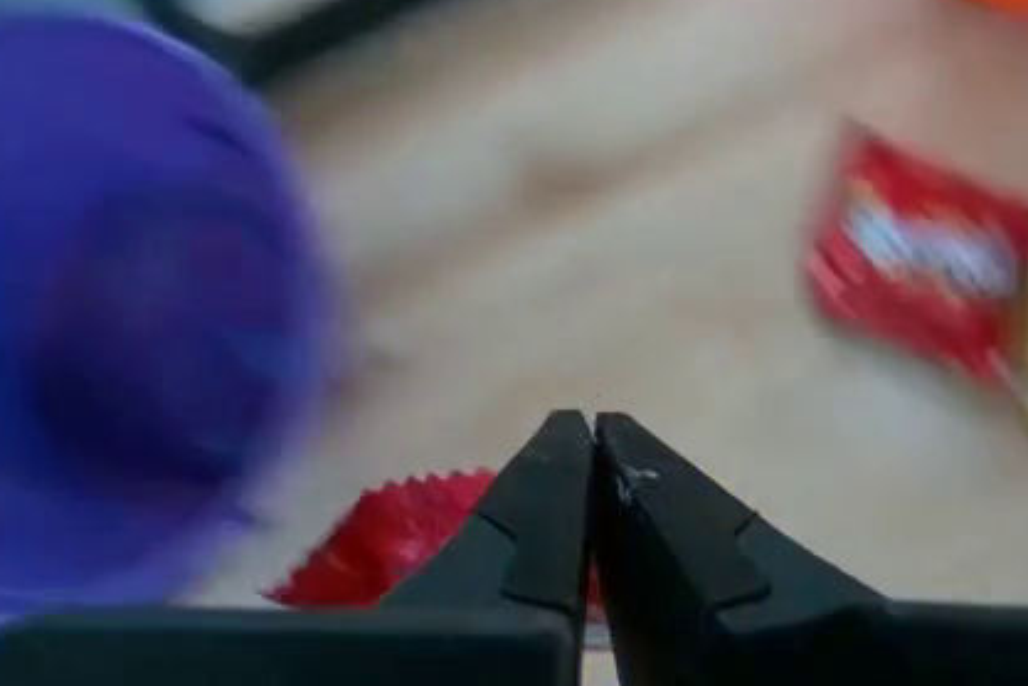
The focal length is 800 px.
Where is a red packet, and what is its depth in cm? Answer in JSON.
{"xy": [930, 245], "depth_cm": 28.9}
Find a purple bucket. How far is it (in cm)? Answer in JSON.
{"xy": [33, 312], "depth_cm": 26.9}
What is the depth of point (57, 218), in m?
0.261
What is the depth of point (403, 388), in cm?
29.4
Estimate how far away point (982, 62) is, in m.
0.307
